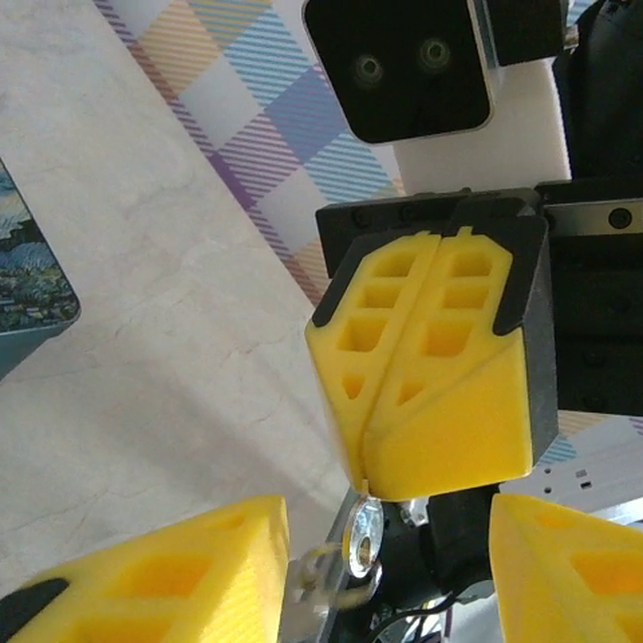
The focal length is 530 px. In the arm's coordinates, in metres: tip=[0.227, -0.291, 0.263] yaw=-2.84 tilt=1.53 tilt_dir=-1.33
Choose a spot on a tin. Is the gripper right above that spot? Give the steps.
Tin: pixel (4, 275)
Where the gripper would land: left of the image
Gap right in the image ≈ -0.090 m (as if seen from straight overhead; perspective puts the point's pixel right of the landing spot)
Gap up in the image ≈ 0.168 m
Image right, in the arm's axes = (cos(yaw), sin(yaw)) = (cos(-2.84), sin(-2.84)) = (-0.955, -0.297)
Image up, in the arm's axes = (-sin(yaw), cos(yaw)) = (0.297, -0.955)
Move = gap right × image right + gap up × image up = -0.090 × (-0.955, -0.297) + 0.168 × (0.297, -0.955) = (0.136, -0.134) m
Target = tip + move = (0.227, -0.291) + (0.136, -0.134) = (0.363, -0.425) m
Length of the move = √(0.136² + (-0.134)²) = 0.191 m
Lined up (within 0.02 m)? 0.191 ≥ 0.02, so no
